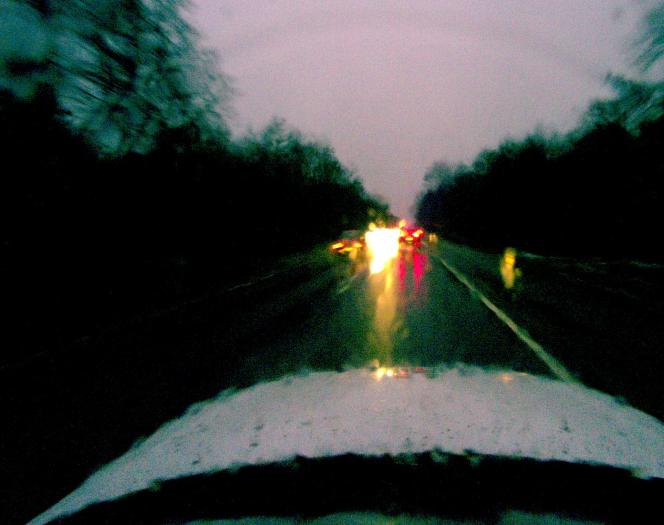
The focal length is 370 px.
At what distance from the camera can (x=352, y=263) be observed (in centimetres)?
2248

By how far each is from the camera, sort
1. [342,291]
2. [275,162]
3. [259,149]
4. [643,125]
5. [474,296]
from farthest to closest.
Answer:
[259,149], [275,162], [643,125], [342,291], [474,296]

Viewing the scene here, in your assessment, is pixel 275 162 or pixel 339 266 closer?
pixel 339 266

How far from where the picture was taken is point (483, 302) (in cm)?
739

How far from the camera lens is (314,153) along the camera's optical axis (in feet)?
159

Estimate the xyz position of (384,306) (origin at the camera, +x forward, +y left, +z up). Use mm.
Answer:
(7588, -1049, -879)

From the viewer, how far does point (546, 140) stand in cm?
2246

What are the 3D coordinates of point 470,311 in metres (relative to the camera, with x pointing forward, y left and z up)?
(6.62, -2.50, -0.90)

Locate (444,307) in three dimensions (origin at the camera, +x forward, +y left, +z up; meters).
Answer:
(7.14, -2.18, -0.88)

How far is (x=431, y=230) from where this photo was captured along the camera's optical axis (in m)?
37.5

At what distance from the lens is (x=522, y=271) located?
8.64m

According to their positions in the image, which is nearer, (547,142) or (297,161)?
(547,142)

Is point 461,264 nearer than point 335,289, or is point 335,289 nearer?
point 335,289

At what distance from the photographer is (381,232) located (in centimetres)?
5189

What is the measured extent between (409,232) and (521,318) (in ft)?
59.3

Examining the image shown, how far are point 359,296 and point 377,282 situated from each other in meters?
2.22

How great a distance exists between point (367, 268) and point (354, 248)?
1442 millimetres

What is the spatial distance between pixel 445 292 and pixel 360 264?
45.5 ft

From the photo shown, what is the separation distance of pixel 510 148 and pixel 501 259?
75.0 ft

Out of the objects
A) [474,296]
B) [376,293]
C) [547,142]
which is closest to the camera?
[474,296]

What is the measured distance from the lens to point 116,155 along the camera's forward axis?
15.8 m

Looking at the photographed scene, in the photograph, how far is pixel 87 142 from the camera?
15231 millimetres

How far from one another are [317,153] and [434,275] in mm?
39809
